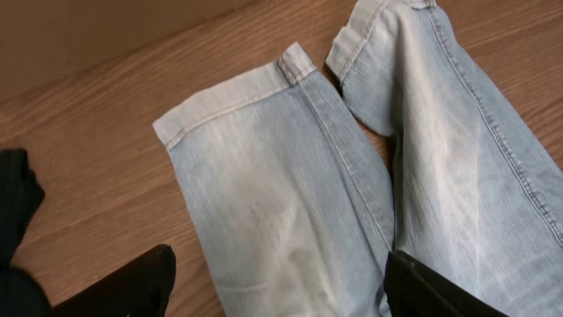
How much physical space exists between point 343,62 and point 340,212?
0.163m

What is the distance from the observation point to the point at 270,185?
318mm

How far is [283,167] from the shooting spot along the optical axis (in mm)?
321

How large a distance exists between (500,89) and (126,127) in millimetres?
443

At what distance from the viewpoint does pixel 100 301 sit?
0.059 meters

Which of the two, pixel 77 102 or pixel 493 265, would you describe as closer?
pixel 493 265

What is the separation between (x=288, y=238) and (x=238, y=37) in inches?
9.55

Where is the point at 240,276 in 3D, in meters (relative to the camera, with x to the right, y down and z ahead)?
(-0.045, 0.124, 0.302)

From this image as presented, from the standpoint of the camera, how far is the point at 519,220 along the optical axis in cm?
31.5

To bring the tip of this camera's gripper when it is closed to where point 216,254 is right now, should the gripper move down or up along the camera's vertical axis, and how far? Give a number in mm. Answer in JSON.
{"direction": "down", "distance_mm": 67}

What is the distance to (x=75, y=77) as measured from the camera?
32.7cm

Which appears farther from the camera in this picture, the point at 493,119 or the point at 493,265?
the point at 493,119

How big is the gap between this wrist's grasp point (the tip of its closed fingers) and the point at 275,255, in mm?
222

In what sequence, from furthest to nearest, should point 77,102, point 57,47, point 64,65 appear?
1. point 77,102
2. point 64,65
3. point 57,47

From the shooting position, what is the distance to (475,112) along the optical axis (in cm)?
32.4

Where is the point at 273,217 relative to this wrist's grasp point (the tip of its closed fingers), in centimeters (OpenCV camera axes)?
(-1.0, 2.9, 21.7)

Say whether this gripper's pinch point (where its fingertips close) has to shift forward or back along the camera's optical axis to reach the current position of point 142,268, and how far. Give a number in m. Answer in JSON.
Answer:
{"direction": "back", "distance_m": 0.021}

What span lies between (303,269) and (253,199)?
92mm

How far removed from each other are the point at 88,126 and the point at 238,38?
0.203 m

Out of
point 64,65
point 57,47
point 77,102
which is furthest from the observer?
point 77,102

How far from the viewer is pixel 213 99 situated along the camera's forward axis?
0.328m

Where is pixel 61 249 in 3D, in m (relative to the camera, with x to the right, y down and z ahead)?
(-0.239, 0.097, 0.304)

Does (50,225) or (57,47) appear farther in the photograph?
(50,225)

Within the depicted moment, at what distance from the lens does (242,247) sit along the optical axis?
307mm

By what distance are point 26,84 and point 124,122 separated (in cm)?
10.3

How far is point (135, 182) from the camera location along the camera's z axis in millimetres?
316

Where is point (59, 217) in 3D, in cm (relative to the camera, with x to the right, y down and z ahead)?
(-24.5, 6.4, 30.9)
